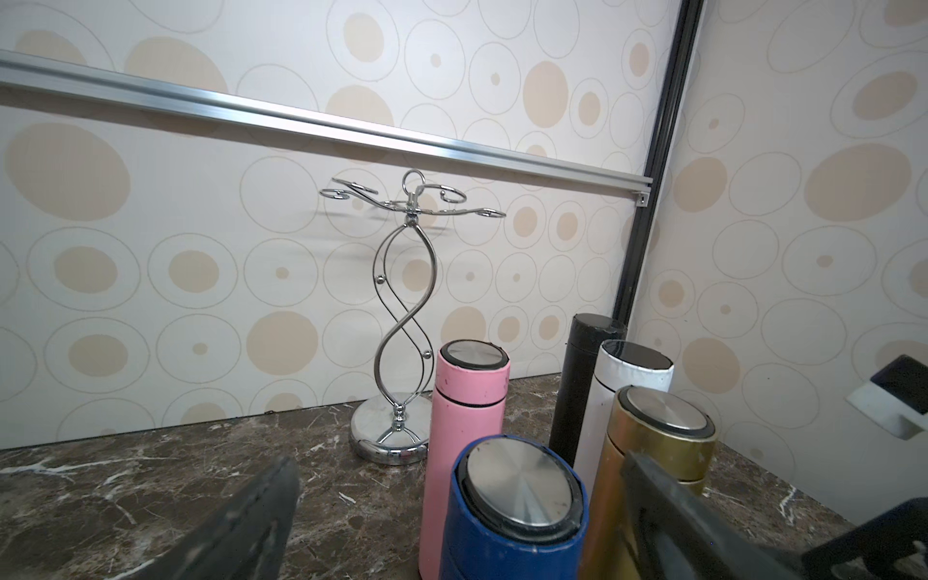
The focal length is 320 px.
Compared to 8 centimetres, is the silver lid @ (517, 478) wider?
No

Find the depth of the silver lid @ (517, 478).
15.2 centimetres

